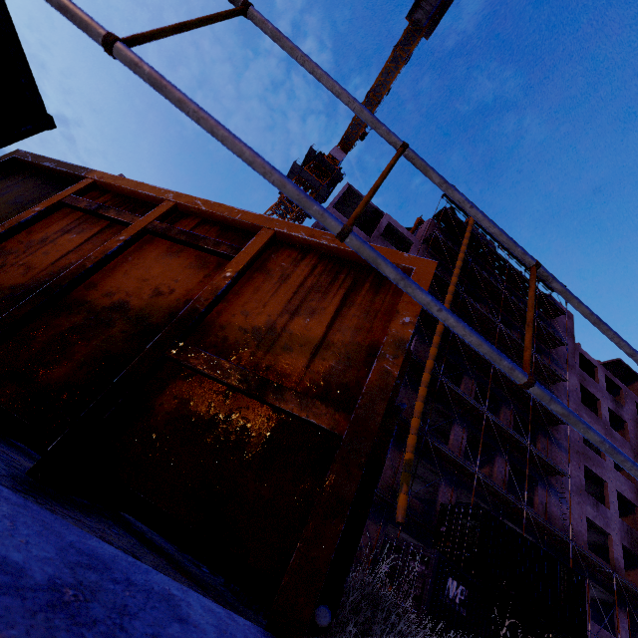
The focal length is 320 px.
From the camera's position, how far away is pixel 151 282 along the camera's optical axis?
70.6 inches

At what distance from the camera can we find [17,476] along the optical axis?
1092 mm

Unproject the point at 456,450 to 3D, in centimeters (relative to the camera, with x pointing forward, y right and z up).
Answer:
(2052, 882, -843)

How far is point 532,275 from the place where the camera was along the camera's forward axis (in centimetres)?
109

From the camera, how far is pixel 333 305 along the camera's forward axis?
1.66 m

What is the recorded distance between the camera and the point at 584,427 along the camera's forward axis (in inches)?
33.9

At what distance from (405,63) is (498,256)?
26.3 metres

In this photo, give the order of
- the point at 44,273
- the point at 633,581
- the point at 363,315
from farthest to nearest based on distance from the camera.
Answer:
the point at 633,581 > the point at 44,273 > the point at 363,315

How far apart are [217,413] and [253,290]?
699 mm

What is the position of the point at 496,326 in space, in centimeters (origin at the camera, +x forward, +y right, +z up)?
(2552, 1423, -60)

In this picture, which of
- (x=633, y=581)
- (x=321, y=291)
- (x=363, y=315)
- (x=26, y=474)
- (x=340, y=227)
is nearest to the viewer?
(x=340, y=227)

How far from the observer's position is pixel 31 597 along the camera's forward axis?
15.4 inches

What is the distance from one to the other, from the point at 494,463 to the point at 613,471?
47.6 feet

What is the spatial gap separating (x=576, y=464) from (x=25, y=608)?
3443 cm

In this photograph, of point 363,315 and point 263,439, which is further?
point 363,315

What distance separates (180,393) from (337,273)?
3.32ft

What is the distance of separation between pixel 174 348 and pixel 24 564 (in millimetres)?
1037

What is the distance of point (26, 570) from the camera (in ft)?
1.46

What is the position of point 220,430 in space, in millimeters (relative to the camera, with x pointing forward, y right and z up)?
(1257, -387, -438)

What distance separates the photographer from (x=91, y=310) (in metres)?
1.67

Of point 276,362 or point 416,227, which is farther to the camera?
point 416,227

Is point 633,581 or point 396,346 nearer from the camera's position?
point 396,346

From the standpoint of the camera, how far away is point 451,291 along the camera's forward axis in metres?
22.9
